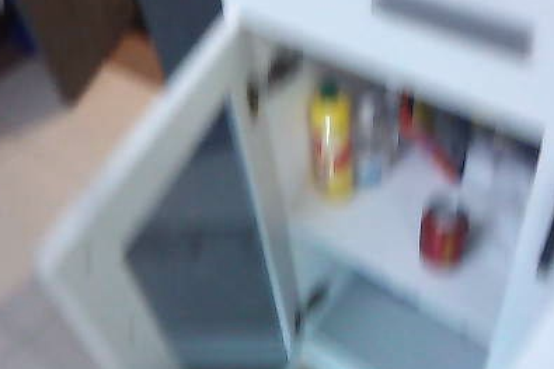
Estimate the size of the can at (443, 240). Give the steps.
Real size ≈ 9.7 cm
Edge pixels: (443, 198), (443, 265)
Size in pixels = 265 − 198 = 67 px
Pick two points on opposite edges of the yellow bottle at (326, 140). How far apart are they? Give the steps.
Real size ≈ 6.0 cm
Edge pixels: (312, 141), (351, 140)
Size in pixels = √((351 − 312)² + (141 − 140)²) = 39 px
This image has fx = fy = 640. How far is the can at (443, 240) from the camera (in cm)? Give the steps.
Distance = focal length × real size / size in pixels = 640 × 9.7 / 67 = 92.7 cm
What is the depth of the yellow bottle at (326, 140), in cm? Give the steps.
Distance = focal length × real size / size in pixels = 640 × 6.0 / 39 = 98.5 cm
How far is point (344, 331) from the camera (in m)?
1.333
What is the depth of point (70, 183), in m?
1.829
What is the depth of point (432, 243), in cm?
90.5
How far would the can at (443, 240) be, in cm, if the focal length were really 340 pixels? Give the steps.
Distance = focal length × real size / size in pixels = 340 × 9.7 / 67 = 49.2 cm
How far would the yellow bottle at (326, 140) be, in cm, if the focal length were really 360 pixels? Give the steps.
Distance = focal length × real size / size in pixels = 360 × 6.0 / 39 = 55.4 cm
